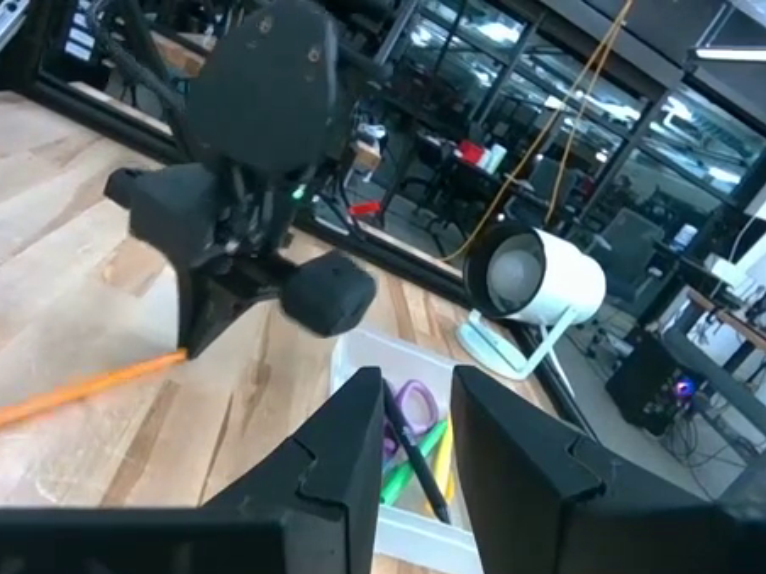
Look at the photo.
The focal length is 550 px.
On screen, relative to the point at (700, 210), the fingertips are lower.
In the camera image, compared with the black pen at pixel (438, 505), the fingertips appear higher.
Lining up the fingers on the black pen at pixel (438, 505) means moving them 2.8 cm right and 19.2 cm down.
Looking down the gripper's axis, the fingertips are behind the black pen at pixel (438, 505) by 19.2 cm.
